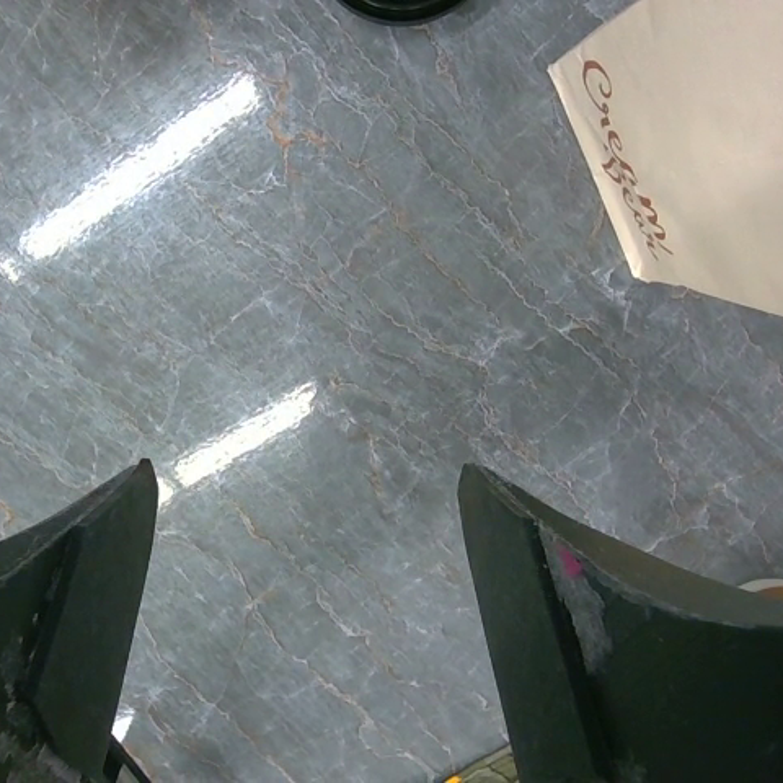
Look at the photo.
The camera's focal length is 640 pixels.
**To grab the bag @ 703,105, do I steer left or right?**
right

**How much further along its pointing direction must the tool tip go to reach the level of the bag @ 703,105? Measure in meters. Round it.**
0.11 m

